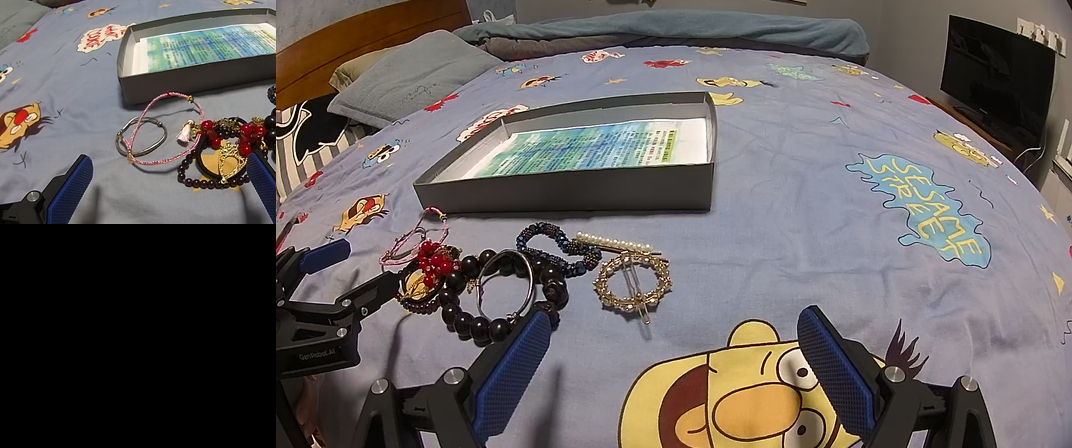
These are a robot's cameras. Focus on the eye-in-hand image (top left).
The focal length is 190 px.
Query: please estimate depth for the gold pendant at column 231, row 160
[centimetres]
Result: 12.9 centimetres.
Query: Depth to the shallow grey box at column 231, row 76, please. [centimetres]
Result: 17.8 centimetres.
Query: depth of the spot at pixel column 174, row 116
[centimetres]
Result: 17.9 centimetres.
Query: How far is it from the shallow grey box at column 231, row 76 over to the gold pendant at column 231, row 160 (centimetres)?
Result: 9.4 centimetres.
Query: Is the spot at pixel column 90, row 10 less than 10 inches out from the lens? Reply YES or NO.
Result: NO.
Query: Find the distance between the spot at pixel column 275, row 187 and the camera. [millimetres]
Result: 64 millimetres.
